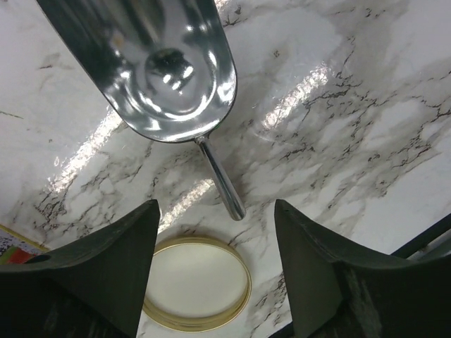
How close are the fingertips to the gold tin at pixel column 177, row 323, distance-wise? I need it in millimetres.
The gap between the jaw tips and the gold tin at pixel column 177, row 323 is about 130 mm.
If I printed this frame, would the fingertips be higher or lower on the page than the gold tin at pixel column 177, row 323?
The fingertips are higher in the frame.
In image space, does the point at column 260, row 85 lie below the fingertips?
No.
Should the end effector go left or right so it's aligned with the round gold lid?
With the gripper as reference, the round gold lid sits to the left.
